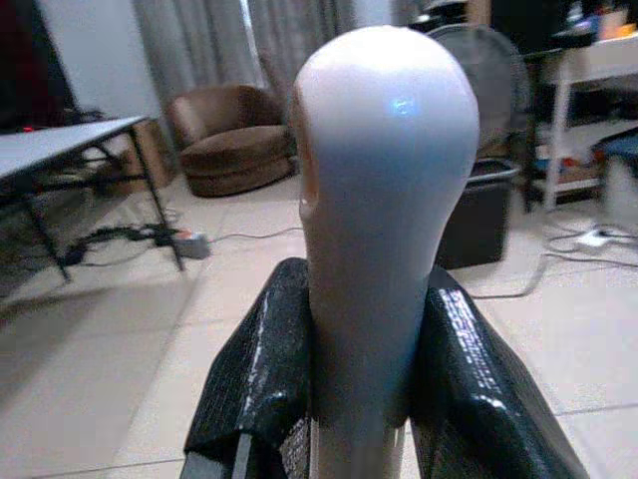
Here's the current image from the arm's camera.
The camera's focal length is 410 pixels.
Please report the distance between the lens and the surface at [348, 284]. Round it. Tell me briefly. It's about 6 centimetres away.
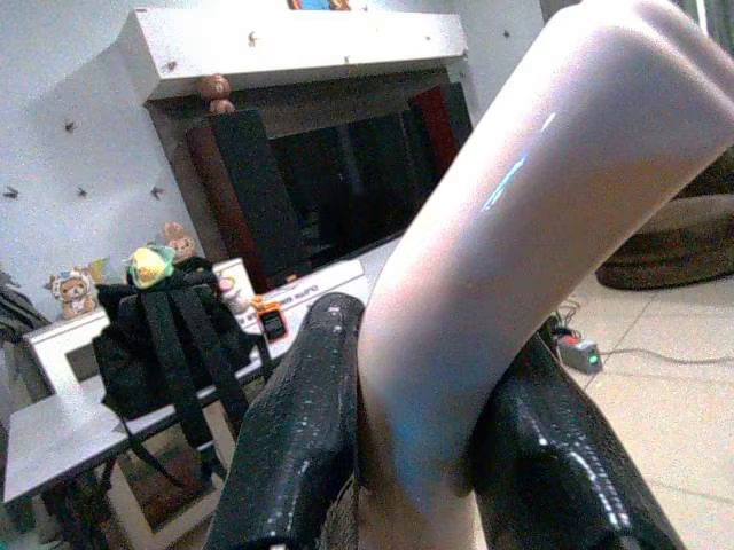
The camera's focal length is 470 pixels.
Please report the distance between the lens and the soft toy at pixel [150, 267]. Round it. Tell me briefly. It's about 88 centimetres away.
